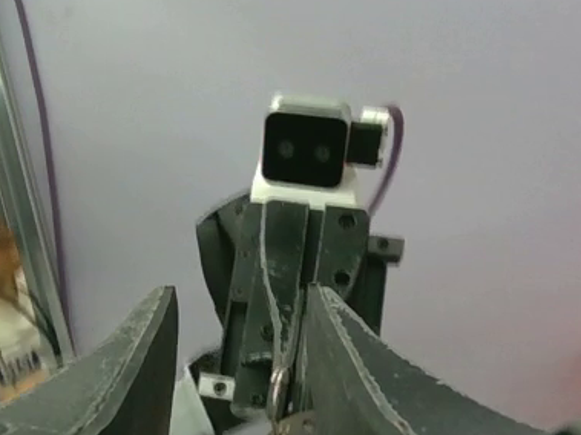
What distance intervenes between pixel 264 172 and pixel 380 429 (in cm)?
26.7

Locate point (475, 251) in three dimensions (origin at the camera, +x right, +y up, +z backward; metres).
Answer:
(0.206, -0.039, -0.753)

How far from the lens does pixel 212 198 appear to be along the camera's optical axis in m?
0.738

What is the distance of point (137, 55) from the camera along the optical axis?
72.0 cm

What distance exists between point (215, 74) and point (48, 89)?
0.189 meters

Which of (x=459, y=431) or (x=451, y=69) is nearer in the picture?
(x=459, y=431)

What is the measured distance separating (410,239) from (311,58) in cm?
22.8

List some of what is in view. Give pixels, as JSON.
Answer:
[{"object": "ring", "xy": [278, 383]}]

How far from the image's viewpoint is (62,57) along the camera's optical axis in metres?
0.720

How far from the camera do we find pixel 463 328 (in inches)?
30.09

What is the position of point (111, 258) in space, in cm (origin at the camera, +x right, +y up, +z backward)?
(-20.7, -4.7, -74.9)

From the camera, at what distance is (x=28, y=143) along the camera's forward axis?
728 millimetres

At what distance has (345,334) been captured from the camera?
0.365 ft

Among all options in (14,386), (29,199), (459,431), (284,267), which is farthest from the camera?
(14,386)

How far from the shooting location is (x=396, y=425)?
7.4 cm

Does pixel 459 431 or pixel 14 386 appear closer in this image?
pixel 459 431

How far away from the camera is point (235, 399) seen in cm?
28.0

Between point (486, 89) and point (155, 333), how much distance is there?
676mm
